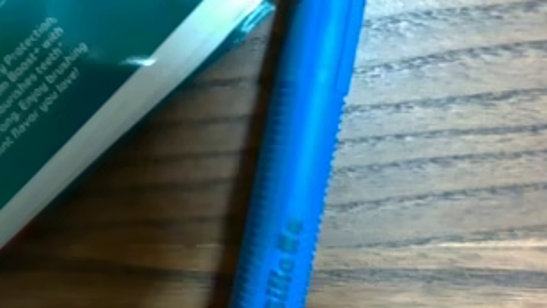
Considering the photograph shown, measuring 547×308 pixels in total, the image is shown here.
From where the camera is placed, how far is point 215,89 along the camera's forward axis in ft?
0.299

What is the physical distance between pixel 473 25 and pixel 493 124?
17mm

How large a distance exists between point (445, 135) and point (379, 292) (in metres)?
0.029

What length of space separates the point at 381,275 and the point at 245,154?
31 millimetres

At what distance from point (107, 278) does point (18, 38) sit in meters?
0.041

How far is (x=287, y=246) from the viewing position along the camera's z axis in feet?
0.279

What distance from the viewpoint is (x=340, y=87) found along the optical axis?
0.282 feet

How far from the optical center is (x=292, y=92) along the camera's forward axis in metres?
0.085

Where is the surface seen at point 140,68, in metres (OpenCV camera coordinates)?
(-0.018, -0.012, 0.077)

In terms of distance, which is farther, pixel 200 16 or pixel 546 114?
pixel 546 114

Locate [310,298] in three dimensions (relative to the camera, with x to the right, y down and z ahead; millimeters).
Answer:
(6, 24, 98)

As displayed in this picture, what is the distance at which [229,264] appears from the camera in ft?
0.311

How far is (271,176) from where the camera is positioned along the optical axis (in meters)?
0.086

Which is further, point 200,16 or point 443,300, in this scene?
point 443,300

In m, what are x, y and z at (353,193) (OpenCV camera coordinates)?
(0.013, 0.007, 0.096)

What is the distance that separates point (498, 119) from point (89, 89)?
0.066 meters

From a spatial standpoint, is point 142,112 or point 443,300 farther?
point 443,300

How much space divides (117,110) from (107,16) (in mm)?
13

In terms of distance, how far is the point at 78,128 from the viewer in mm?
77

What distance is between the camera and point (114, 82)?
0.251ft

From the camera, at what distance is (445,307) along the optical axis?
0.101 m
